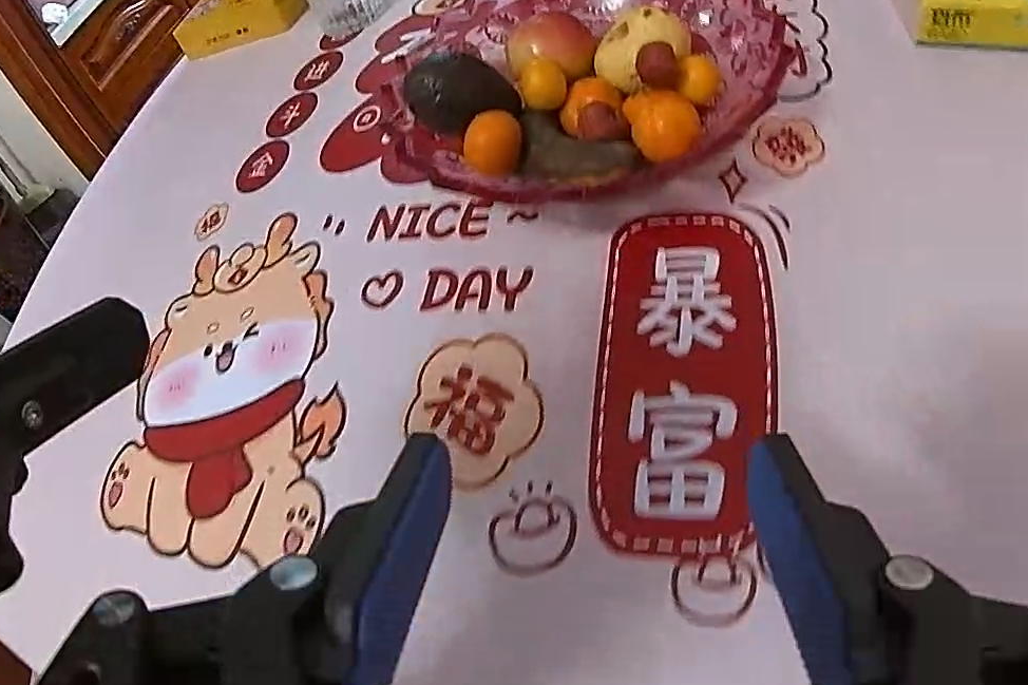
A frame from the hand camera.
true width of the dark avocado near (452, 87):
6.4 centimeters.
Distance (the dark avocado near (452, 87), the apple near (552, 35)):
8.8 centimeters.
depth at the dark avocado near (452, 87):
38.9 centimeters.
